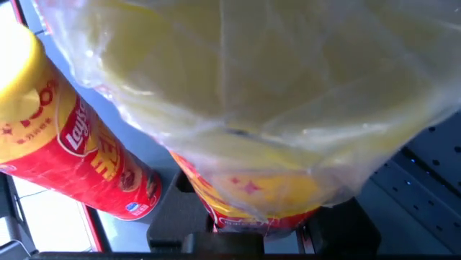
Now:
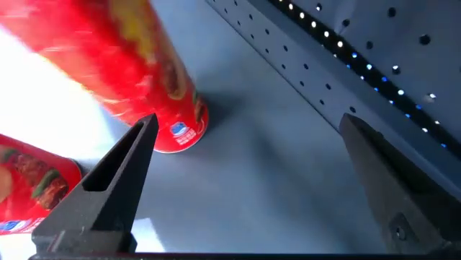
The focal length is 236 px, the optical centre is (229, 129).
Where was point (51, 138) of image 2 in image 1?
hidden
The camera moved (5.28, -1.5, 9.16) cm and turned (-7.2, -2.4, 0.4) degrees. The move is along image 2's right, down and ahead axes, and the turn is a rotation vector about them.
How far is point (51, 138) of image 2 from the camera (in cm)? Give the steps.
Match in image 1: hidden, so can't triangulate
Depth ≈ 23.7 cm
